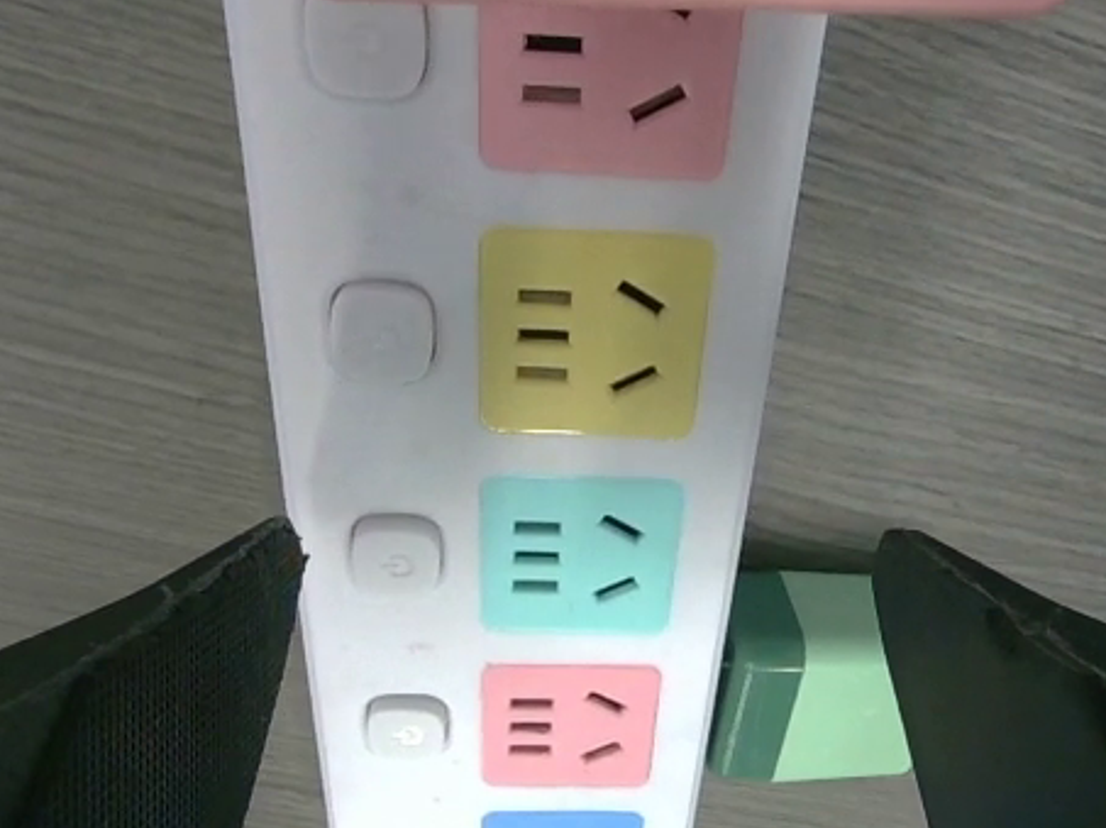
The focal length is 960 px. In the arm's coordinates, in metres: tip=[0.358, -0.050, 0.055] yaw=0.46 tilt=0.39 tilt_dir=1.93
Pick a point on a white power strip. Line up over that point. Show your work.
White power strip: pixel (521, 360)
Where the gripper would land: (593, 502)
Offset right in the picture ≈ -0.010 m
Offset up in the picture ≈ 0.026 m
Picture right, in the arm's axes = (cos(yaw), sin(yaw)) = (cos(0.46), sin(0.46)) = (0.896, 0.444)
Picture up, in the arm's axes = (-sin(yaw), cos(yaw)) = (-0.444, 0.896)
Move = offset right × picture right + offset up × picture up = -0.010 × (0.896, 0.444) + 0.026 × (-0.444, 0.896) = (-0.021, 0.019) m
Target = tip + move = (0.358, -0.050) + (-0.021, 0.019) = (0.337, -0.031) m
Length of the move = √((-0.021)² + 0.019²) = 0.028 m
Lined up before moving (within 0.02 m)? 0.028 ≥ 0.02, so no
